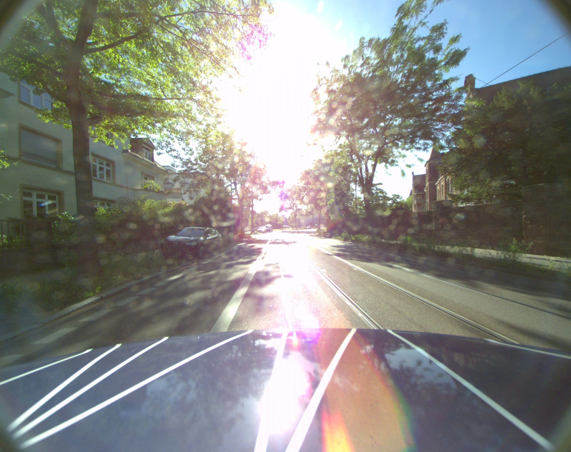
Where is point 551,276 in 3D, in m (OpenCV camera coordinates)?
(7.13, 1.31, 5.40)

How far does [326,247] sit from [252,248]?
5.55m

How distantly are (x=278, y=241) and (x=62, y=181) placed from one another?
642 inches

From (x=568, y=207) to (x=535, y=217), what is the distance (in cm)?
89

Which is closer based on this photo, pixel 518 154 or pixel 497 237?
pixel 497 237

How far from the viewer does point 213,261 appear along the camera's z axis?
10.3m

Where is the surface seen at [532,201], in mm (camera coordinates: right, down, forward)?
(9835, -1072, 8019)

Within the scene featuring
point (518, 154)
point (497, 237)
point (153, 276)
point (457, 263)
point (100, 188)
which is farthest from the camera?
point (100, 188)

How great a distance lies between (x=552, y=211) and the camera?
7.55 m

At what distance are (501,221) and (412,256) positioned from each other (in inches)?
161

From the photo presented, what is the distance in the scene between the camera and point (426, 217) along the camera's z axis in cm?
1392

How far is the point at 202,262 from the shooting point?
10.3 m

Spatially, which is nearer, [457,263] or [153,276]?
[153,276]

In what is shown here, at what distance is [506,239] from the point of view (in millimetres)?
9098

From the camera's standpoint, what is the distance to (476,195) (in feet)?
55.4

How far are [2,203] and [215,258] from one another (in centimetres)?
1026

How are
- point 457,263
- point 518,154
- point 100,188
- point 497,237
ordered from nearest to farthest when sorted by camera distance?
point 457,263 → point 497,237 → point 518,154 → point 100,188

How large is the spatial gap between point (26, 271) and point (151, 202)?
1399 centimetres

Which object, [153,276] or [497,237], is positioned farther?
[497,237]

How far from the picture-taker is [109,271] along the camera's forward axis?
5.75 m

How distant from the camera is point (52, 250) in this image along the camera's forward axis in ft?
24.0

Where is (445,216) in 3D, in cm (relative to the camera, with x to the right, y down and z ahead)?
(980, -72, 1235)

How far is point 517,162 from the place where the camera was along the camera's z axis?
36.9 ft
